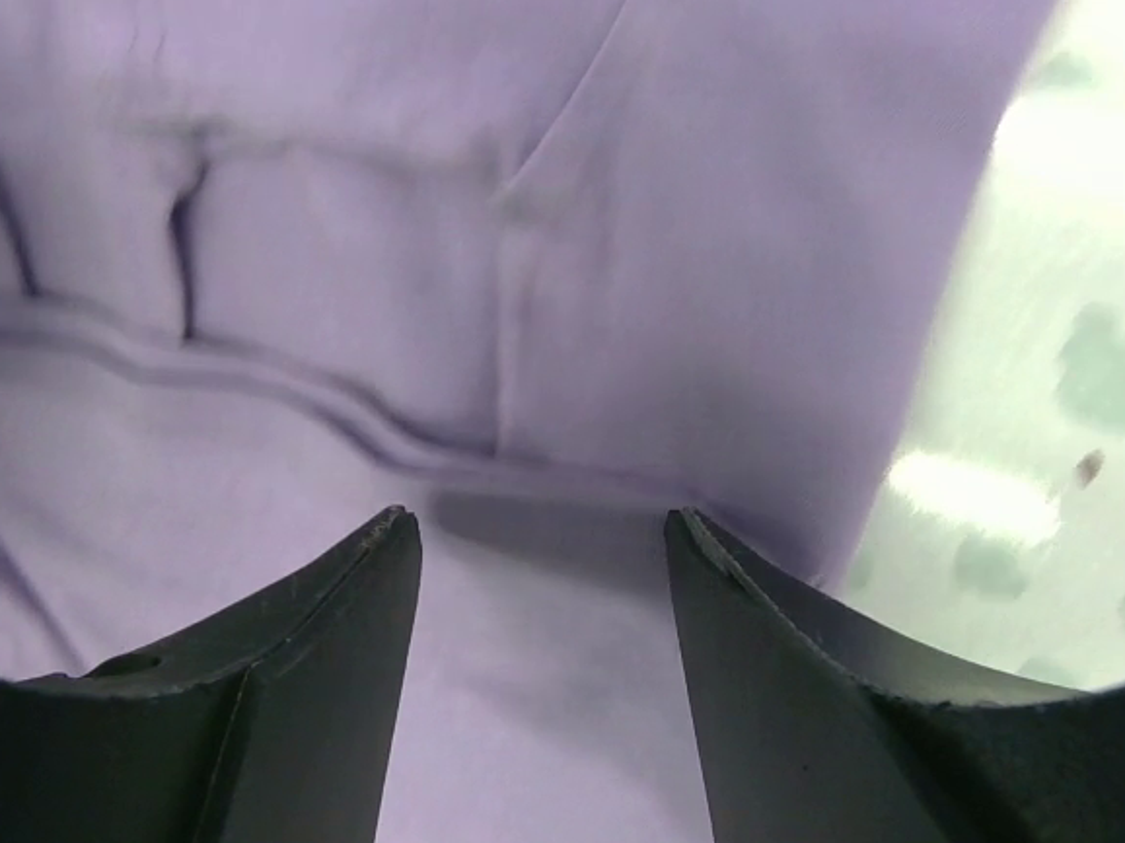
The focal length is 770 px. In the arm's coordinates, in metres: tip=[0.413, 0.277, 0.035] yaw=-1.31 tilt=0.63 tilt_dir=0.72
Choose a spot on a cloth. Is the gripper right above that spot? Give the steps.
Cloth: pixel (542, 250)
Spot straight below the gripper: (556, 503)
Gap right in the picture ≈ -0.003 m
Gap up in the picture ≈ 0.052 m
Picture right, in the arm's axes = (cos(yaw), sin(yaw)) = (cos(-1.31), sin(-1.31)) = (0.258, -0.966)
Picture up, in the arm's axes = (-sin(yaw), cos(yaw)) = (0.966, 0.258)
Move = gap right × picture right + gap up × picture up = -0.003 × (0.258, -0.966) + 0.052 × (0.966, 0.258) = (0.049, 0.016) m
Target = tip + move = (0.413, 0.277) + (0.049, 0.016) = (0.462, 0.293) m
Length of the move = √(0.049² + 0.016²) = 0.052 m
Lined up (within 0.02 m)? 0.052 ≥ 0.02, so no
